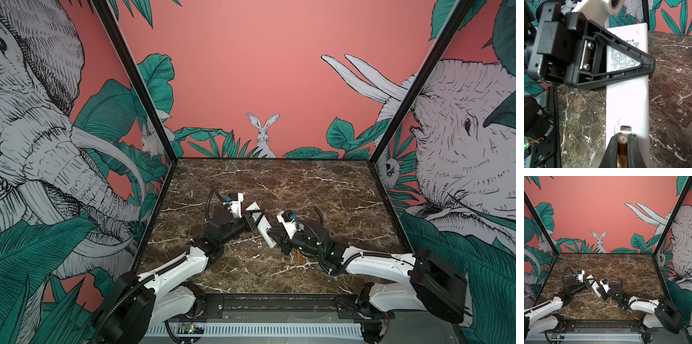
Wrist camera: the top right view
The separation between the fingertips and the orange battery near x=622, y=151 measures 12 mm.
